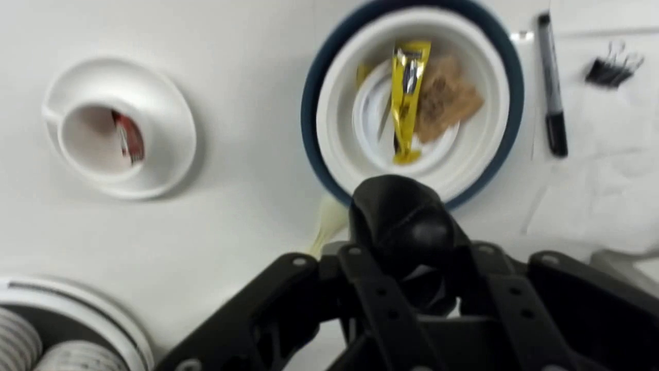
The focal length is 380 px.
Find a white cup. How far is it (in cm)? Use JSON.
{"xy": [85, 139], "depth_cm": 29.3}
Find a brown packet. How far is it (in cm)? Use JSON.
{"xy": [446, 101], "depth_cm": 30.9}
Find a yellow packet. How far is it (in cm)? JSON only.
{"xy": [403, 113], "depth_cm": 30.9}
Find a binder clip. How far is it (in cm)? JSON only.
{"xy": [607, 73], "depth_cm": 35.6}
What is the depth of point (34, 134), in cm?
32.2
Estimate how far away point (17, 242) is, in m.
0.356
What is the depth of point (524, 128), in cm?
37.4
